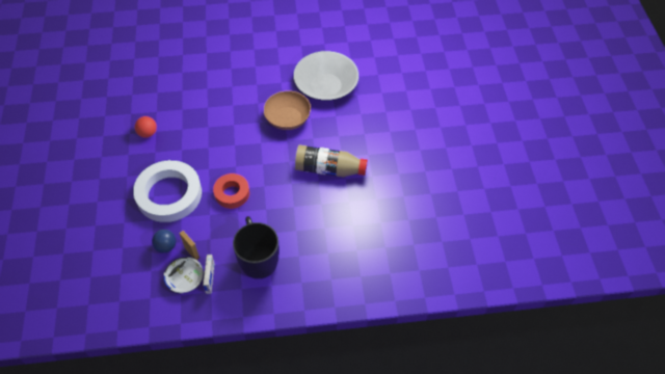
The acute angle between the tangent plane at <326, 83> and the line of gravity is 90 degrees.
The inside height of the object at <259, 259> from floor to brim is 6.8 cm.
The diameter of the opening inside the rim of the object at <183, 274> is 5.9 cm.
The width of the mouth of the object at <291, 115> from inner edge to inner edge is 8.6 cm.
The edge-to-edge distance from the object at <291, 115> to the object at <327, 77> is 0.7 cm.
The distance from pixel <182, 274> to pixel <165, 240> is 6.3 cm.
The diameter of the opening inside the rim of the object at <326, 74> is 12.1 cm.
